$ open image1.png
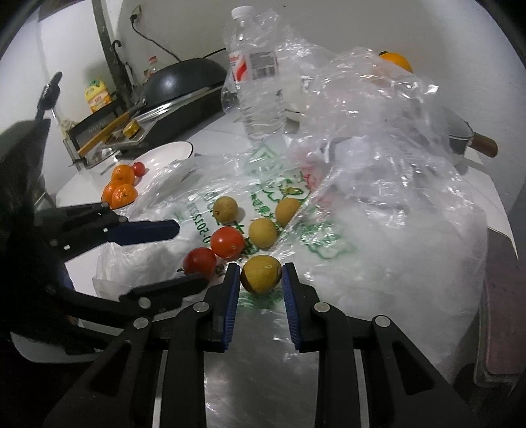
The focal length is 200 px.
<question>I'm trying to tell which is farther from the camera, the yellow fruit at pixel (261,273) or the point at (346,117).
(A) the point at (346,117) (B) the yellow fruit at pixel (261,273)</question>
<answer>A</answer>
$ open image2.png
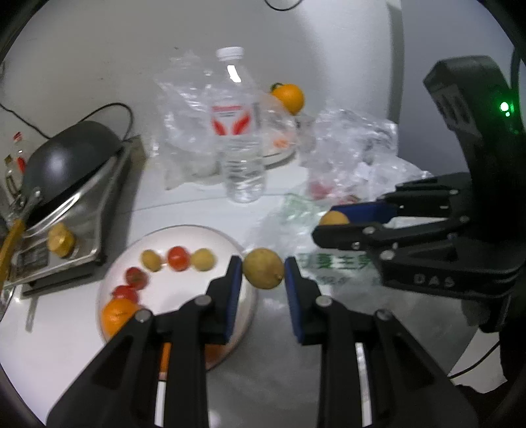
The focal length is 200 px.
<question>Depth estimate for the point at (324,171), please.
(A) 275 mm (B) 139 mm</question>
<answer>A</answer>
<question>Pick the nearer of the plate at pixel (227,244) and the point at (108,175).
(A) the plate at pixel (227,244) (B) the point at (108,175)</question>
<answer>A</answer>
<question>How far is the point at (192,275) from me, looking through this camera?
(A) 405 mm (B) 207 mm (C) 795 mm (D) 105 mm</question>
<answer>B</answer>
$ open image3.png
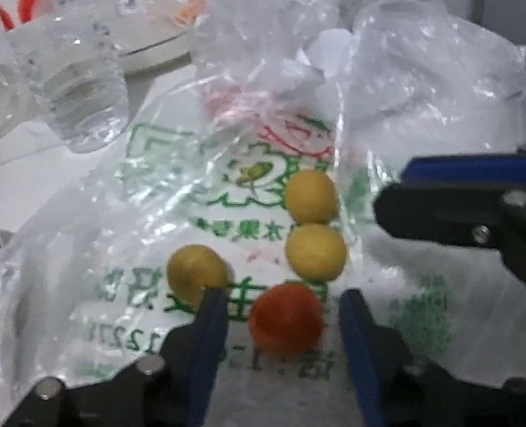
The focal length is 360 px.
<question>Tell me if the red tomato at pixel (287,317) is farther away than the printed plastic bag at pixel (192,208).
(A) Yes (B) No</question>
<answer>B</answer>
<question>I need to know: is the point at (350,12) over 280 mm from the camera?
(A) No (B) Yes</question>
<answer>A</answer>
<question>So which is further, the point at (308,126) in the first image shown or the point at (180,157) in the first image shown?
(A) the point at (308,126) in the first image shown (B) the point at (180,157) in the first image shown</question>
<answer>B</answer>
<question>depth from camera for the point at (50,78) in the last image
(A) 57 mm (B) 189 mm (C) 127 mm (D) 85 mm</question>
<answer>B</answer>
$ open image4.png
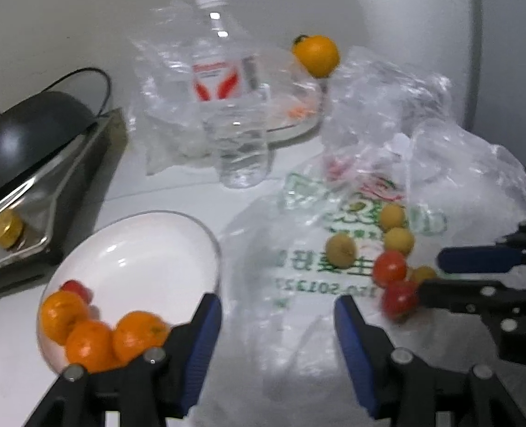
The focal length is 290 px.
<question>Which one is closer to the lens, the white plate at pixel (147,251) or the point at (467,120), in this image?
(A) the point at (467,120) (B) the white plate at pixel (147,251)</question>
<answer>B</answer>
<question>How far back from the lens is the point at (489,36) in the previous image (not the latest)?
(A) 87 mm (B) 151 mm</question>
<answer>B</answer>
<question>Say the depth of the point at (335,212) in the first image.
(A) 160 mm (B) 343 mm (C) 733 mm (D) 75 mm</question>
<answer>A</answer>
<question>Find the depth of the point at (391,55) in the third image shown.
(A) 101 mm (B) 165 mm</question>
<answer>B</answer>
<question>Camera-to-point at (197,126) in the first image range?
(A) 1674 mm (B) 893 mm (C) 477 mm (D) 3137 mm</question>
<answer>C</answer>
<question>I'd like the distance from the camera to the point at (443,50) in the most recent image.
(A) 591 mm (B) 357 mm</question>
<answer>A</answer>
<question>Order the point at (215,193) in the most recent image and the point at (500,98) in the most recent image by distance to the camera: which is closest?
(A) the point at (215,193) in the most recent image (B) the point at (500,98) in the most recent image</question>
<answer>A</answer>
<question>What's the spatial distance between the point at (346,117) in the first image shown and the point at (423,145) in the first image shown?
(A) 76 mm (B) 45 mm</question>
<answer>A</answer>
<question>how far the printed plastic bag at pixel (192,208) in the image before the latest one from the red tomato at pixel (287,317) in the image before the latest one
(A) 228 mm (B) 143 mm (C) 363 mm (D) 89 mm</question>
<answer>D</answer>
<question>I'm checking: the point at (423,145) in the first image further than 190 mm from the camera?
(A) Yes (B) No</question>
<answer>B</answer>
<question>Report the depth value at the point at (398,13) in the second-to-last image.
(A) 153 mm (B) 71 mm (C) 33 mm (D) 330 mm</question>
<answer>A</answer>
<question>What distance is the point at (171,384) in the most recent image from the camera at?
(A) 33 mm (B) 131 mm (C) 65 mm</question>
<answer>C</answer>
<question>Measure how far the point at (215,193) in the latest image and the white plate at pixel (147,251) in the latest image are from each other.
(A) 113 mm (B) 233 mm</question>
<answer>A</answer>
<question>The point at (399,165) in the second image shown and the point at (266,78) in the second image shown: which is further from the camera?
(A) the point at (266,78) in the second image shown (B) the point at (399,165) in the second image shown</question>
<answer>A</answer>
